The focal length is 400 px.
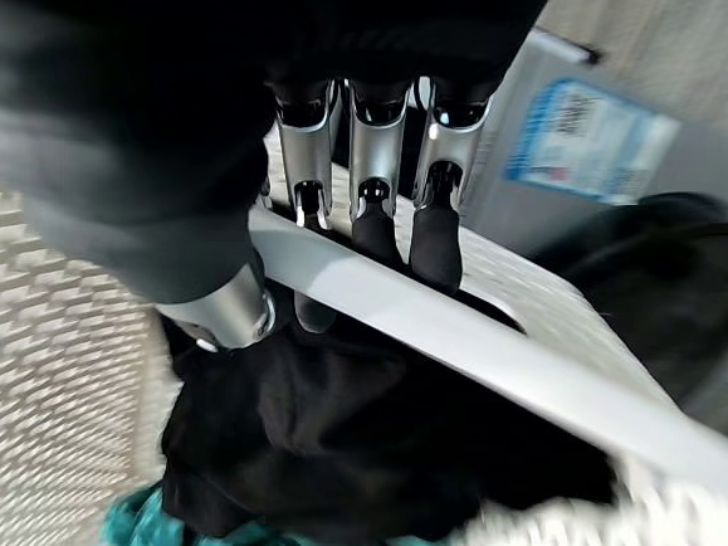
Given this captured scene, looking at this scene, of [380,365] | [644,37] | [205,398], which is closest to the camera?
[380,365]

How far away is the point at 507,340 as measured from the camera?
10.3cm

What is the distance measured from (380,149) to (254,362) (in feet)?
0.29

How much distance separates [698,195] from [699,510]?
352 mm

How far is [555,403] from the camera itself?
0.10 meters

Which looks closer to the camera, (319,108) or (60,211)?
(60,211)

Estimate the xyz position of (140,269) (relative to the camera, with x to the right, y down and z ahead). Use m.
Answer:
(-0.040, -0.001, 0.069)

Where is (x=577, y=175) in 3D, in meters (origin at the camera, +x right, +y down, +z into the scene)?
(0.153, -0.070, 0.297)

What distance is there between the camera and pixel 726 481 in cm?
10.1

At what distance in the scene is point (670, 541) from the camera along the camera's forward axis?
0.348ft

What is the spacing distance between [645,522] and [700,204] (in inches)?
14.03

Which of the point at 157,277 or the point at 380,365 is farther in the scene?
the point at 380,365

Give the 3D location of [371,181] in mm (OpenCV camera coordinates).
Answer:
(2, -34, 148)

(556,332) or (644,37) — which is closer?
(556,332)

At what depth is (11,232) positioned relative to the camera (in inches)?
5.92

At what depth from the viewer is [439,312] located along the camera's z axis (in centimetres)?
9.8

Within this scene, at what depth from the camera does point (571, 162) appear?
0.29m

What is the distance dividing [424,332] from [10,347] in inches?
7.40

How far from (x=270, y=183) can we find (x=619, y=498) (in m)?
0.16

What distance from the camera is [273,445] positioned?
0.482 ft

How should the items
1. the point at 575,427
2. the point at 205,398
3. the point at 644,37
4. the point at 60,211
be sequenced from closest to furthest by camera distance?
the point at 60,211
the point at 575,427
the point at 205,398
the point at 644,37

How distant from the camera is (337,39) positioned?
0.221ft
